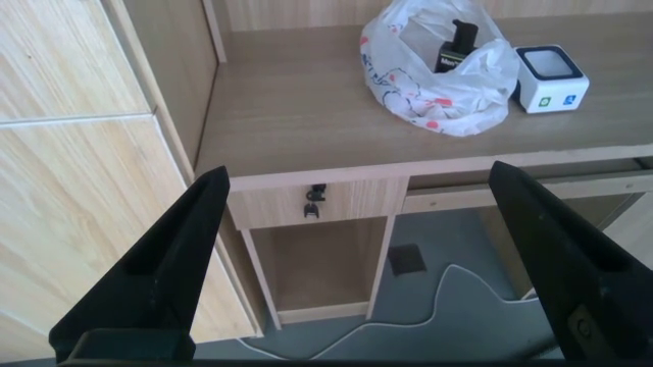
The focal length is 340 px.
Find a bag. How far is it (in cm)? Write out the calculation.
Pixel: (452, 102)
Edges: (364, 68), (518, 68)
Size in pixels = 518 − 364 = 154 px
Real size ≈ 23.8 cm
Distance from the camera = focal length × real size / size in pixels = 340 × 23.8 / 154 = 52.5 cm
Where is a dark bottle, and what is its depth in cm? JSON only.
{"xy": [454, 50], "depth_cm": 50.2}
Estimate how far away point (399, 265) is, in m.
1.16
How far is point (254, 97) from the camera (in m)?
0.59
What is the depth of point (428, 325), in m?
1.04
